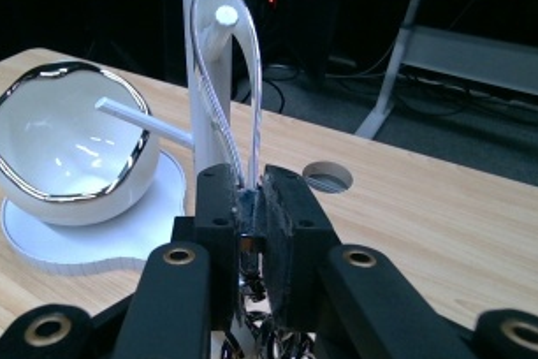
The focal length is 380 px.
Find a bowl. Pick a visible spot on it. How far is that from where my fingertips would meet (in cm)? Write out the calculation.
Where the fingertips would meet: pixel (245, 206), depth ≈ 11.2 cm
Bowl: pixel (72, 159), depth ≈ 35.2 cm
Forward = object depth − fingertip depth = 35.2 − 11.2 = 24.0 cm
Right of the fingertips ≈ -14.0 cm
Down from the fingertips ≈ -3.0 cm
Straight-line distance = √(forward² + right² + down²) = √(24.0² + (-14.0)² + (-3.0)²) = 27.9 cm
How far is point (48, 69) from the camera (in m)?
0.292
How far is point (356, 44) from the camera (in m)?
1.890
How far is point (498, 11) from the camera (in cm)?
140.7
